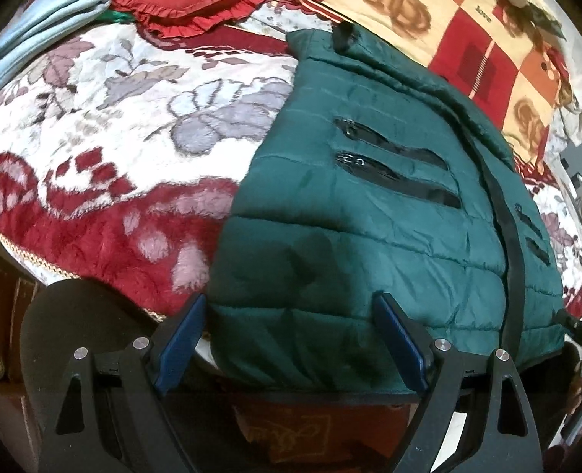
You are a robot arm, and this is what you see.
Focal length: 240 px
Give the pixel coordinates of a green padded jacket. (x=370, y=216)
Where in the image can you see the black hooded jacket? I can't spot any black hooded jacket.
What's the z-distance of pixel (x=114, y=124) from the camera? I'd estimate 16.4 cm.
From the viewpoint of this shot, is pixel (x=205, y=147) under 25 cm away? True or false? True
